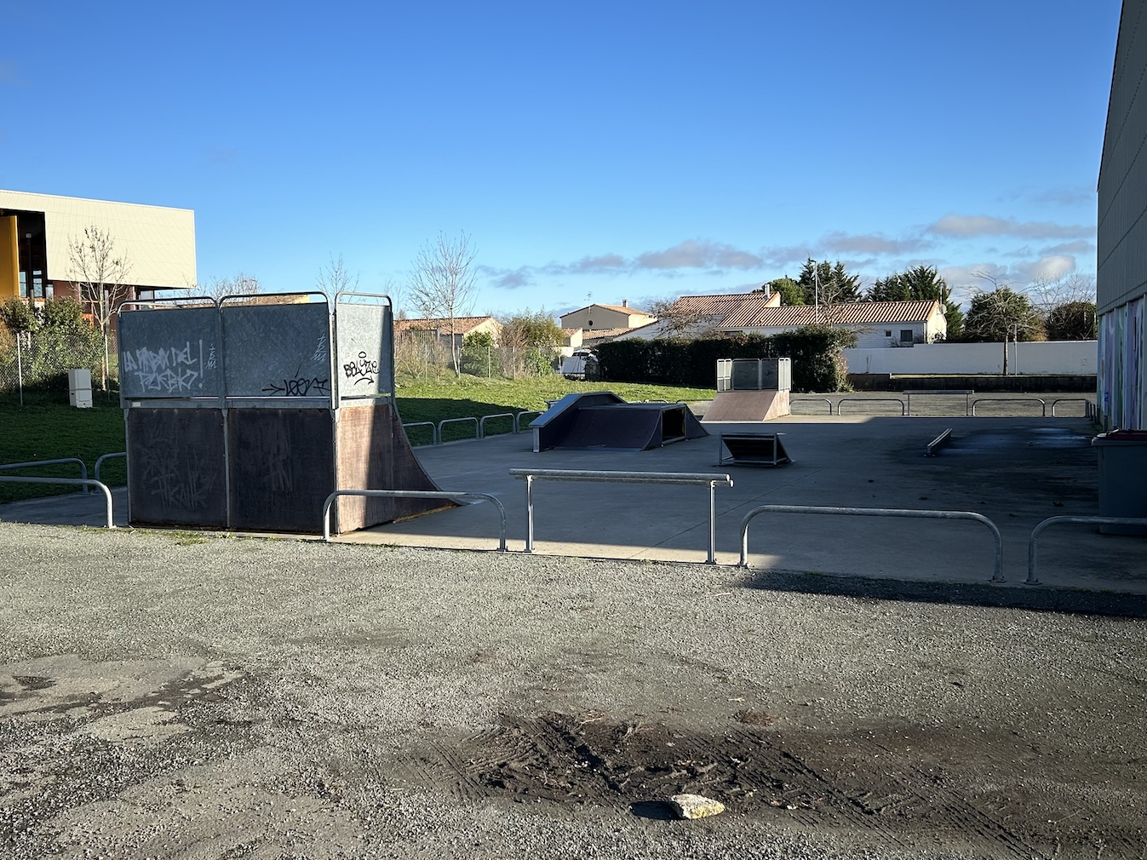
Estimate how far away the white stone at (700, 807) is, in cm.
423.4
